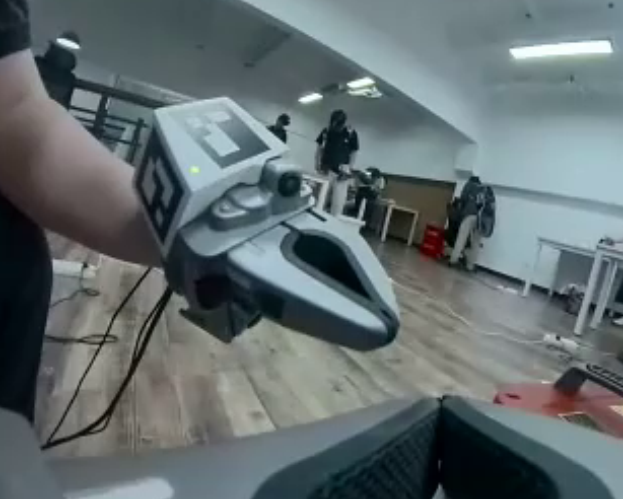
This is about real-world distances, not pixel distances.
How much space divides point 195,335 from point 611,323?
3719 mm

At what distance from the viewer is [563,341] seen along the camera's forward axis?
1.48 m

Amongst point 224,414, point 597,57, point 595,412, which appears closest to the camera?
point 595,412

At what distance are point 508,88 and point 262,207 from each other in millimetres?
5612

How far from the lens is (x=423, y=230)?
18.450 feet

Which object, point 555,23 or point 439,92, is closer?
point 555,23

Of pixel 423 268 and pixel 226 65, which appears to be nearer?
pixel 423 268

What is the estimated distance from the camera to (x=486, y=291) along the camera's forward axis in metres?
2.89

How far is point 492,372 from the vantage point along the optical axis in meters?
1.12

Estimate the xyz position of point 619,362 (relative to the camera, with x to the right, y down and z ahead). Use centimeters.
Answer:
(189.0, 78.2, 120.7)

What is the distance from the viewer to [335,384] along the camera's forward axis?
0.94m

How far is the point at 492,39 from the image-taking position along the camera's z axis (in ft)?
10.55

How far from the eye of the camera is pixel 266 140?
240 mm

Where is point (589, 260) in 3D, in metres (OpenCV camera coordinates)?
(3.636, 0.157, 2.925)

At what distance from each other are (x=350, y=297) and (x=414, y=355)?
1182 millimetres

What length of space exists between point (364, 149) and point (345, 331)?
709.6 centimetres

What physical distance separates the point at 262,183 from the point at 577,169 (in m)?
4.76

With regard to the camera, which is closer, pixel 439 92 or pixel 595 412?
pixel 595 412

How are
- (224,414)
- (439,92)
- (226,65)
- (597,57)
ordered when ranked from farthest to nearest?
(226,65) > (439,92) > (597,57) > (224,414)

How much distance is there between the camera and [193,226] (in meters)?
0.21

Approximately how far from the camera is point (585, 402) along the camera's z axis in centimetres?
20.0

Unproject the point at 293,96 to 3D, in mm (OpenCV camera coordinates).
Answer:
(-586, -3445, 6918)

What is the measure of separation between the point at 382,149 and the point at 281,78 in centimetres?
279.3
